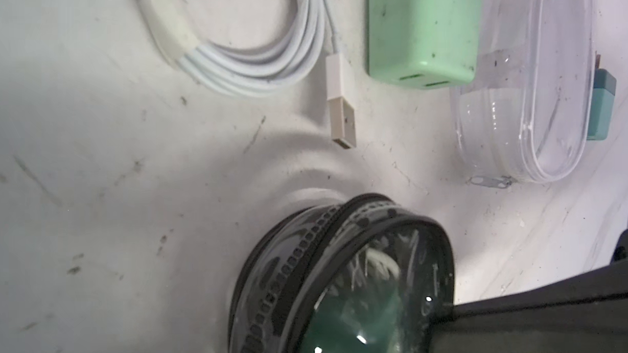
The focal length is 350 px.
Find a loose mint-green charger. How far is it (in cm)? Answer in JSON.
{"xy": [423, 10], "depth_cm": 11.3}
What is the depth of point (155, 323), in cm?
9.4
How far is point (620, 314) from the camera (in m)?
0.102
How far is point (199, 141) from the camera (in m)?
0.096
